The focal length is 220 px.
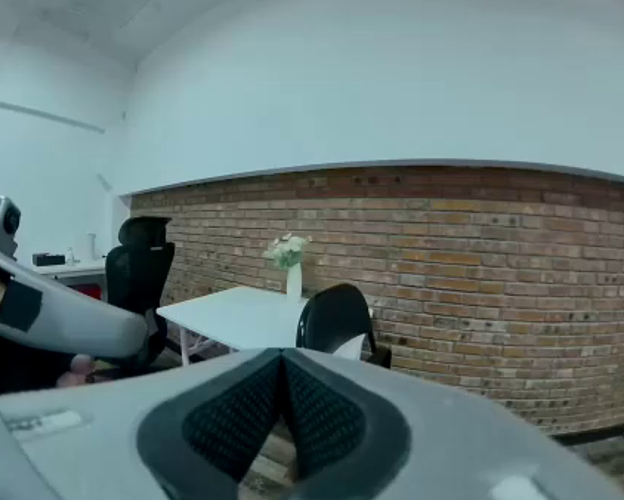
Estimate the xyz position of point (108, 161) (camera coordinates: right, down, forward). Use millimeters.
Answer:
(-2113, -915, 1652)

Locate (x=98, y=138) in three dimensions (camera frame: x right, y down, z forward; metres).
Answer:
(-2.175, -1.147, 1.503)

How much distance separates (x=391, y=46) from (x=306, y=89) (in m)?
0.475

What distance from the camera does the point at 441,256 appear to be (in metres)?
0.964

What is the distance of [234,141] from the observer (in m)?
1.158

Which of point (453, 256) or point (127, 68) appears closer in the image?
point (453, 256)

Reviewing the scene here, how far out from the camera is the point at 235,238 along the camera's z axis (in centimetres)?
135.7

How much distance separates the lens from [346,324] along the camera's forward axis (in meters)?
0.692

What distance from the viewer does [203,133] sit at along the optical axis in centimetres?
124.8

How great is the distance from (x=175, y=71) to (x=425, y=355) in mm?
2708

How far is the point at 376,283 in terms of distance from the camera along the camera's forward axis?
107.1 centimetres

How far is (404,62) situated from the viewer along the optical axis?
2.674ft

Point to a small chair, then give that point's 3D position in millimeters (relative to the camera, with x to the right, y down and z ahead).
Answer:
(337, 318), at (78, 201, 645)

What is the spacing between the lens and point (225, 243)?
1.387 metres

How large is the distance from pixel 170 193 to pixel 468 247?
6.725ft

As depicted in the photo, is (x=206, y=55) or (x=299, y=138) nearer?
(x=299, y=138)

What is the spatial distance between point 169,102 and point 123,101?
1038 mm
